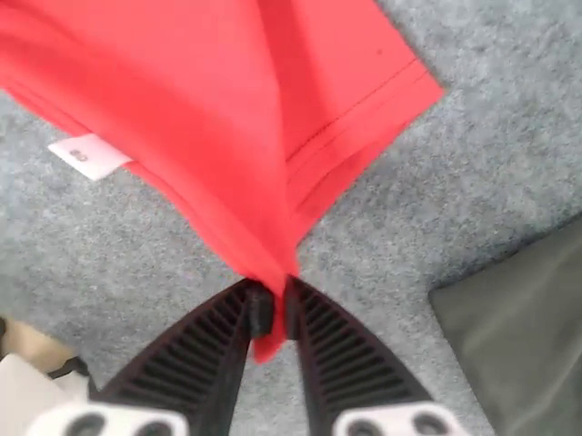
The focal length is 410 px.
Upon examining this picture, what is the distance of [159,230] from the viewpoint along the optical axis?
0.201m

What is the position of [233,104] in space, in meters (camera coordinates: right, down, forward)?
(-0.027, -0.046, 0.165)

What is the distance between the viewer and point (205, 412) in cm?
7.9

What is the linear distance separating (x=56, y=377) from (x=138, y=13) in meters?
0.193

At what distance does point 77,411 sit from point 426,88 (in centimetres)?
17.0

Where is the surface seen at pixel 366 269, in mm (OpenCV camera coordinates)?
(35, 27, 217)

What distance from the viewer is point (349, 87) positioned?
0.559 feet

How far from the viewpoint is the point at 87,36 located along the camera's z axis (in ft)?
0.511

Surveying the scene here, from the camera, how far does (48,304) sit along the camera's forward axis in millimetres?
211

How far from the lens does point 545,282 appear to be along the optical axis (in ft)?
0.694

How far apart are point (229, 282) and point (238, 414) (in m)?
0.090

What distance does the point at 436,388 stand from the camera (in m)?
0.251

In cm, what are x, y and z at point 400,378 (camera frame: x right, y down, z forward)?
(2.1, 3.4, 8.6)

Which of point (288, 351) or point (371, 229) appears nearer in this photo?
point (371, 229)

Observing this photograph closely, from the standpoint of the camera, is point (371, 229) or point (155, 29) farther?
point (371, 229)

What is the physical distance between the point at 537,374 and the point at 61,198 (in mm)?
258

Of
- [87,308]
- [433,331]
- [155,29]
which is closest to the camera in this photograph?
[155,29]

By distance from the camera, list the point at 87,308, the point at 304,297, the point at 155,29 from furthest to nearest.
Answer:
1. the point at 87,308
2. the point at 155,29
3. the point at 304,297

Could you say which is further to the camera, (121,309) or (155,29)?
(121,309)

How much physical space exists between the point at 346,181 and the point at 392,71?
0.051 metres

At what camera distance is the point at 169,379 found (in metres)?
0.086

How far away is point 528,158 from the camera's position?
20.1 centimetres

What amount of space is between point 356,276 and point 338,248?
20 mm
